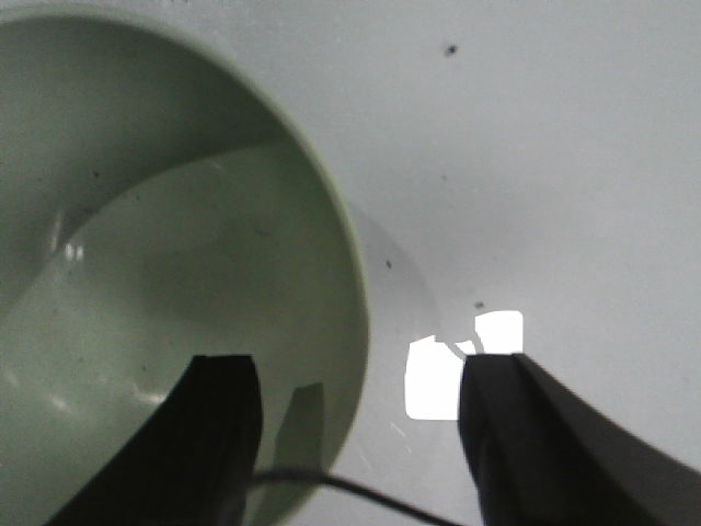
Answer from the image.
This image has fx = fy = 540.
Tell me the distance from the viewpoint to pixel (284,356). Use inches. Around 7.3 in.
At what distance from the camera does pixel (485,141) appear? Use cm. Around 18.0 cm.
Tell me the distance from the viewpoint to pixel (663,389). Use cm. Around 18.7 cm.
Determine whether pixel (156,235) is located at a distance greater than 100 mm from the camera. Yes.
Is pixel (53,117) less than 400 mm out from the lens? Yes.
